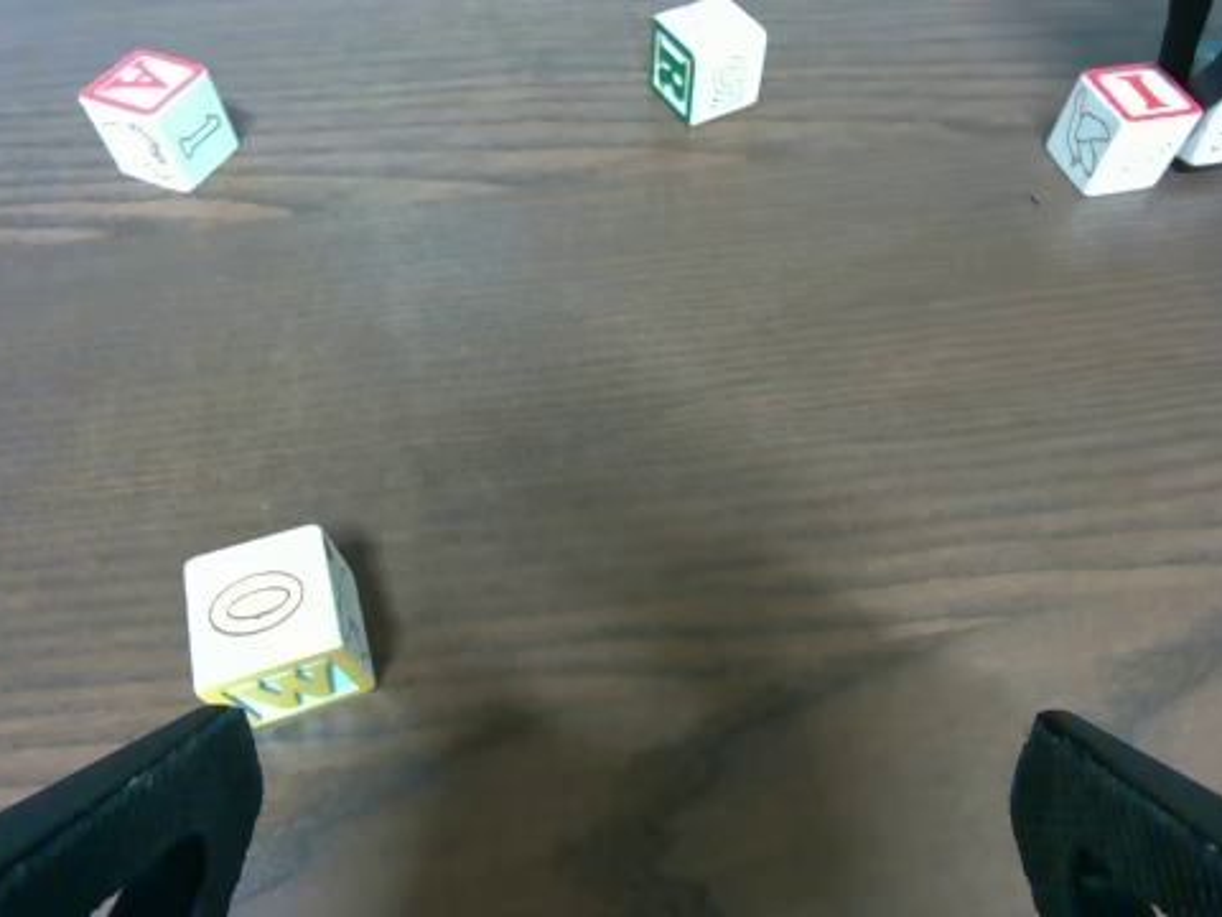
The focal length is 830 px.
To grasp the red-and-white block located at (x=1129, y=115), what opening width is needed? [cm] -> About 4.1 cm across.
